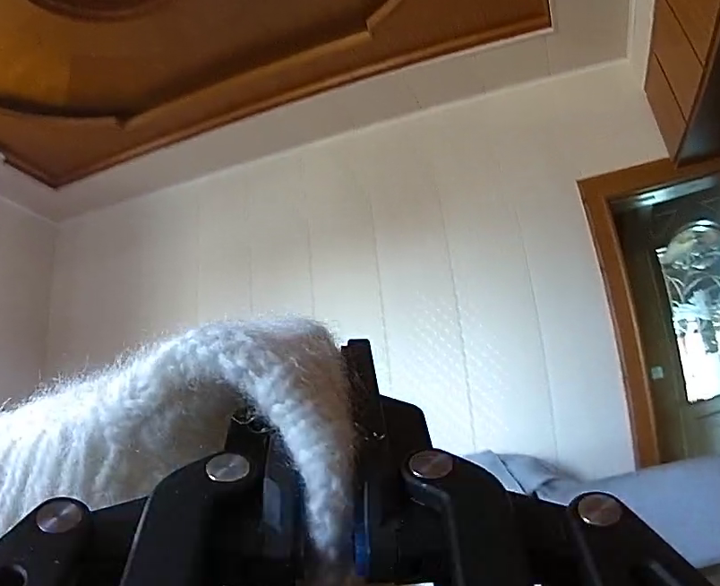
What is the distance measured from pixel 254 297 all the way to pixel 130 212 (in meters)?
1.286

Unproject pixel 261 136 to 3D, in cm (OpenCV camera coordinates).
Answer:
(-59.4, -93.6, 320.0)

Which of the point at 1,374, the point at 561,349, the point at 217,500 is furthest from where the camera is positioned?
the point at 1,374

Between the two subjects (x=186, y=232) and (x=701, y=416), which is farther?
(x=186, y=232)

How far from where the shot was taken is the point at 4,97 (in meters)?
2.669

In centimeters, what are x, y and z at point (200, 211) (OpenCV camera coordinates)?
(-103.2, -51.3, 344.6)

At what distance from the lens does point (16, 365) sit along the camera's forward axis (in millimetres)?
3283

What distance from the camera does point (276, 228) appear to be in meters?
3.221

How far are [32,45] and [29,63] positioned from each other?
16.6cm

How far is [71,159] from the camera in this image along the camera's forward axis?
10.950 feet

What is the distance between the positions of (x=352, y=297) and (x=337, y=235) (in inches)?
14.84

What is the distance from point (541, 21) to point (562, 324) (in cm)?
151.2

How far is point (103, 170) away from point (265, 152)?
3.796 feet

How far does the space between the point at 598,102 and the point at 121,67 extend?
263.3 cm

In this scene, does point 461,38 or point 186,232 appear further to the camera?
point 186,232

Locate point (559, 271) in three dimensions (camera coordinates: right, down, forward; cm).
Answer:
(98.0, -8.8, 260.1)

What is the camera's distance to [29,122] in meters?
2.851

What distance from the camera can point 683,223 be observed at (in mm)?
2632

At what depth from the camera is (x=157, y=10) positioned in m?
2.235

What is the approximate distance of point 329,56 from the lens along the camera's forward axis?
104.99 inches

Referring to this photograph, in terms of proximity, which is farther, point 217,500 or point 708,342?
point 708,342

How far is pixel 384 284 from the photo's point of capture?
2893 mm

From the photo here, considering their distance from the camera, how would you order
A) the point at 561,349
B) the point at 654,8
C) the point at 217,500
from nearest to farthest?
1. the point at 217,500
2. the point at 654,8
3. the point at 561,349
